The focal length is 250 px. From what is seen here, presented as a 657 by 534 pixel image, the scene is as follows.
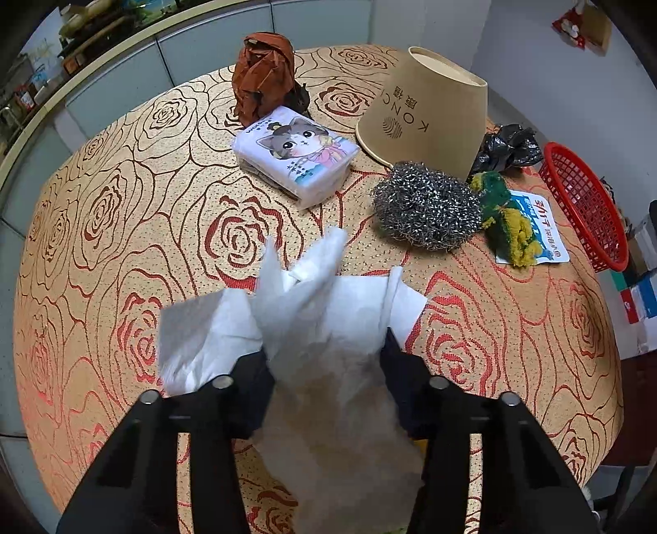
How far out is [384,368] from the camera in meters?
0.099

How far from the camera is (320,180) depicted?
0.134 m

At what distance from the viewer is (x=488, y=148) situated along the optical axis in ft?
0.463

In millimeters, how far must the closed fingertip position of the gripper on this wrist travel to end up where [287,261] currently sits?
48

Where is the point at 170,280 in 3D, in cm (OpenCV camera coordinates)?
(-10.0, 0.5, 13.8)

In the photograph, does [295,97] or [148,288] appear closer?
[148,288]

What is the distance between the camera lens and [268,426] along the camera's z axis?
10.7 centimetres

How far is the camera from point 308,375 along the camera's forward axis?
118 mm

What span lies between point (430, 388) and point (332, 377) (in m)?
0.055

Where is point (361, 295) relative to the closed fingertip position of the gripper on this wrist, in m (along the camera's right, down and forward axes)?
(0.018, -0.023, 0.002)

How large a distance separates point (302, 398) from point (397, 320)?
0.063m

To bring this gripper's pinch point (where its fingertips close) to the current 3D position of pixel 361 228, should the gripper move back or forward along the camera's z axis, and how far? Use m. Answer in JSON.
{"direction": "forward", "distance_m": 0.020}

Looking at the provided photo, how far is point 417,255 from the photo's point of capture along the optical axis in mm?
144

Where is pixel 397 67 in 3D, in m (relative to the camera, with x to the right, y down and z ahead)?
(0.040, -0.118, 0.106)

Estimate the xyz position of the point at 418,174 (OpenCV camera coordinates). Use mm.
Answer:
(46, -50, 115)

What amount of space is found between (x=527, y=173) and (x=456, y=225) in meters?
0.163

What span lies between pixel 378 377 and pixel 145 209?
0.203 m

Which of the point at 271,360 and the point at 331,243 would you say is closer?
the point at 271,360

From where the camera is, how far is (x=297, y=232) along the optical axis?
14.9 centimetres

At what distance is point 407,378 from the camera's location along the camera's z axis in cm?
8.5

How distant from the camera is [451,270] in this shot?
0.464 feet

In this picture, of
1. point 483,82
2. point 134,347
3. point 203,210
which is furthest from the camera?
point 203,210

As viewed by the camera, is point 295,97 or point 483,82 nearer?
point 483,82

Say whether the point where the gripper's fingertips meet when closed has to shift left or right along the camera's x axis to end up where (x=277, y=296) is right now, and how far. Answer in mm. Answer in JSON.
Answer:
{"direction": "left", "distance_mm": 25}

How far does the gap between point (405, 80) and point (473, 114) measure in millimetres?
42

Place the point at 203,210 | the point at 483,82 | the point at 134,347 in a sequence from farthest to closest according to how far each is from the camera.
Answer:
1. the point at 203,210
2. the point at 134,347
3. the point at 483,82

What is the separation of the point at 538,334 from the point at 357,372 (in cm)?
13.0
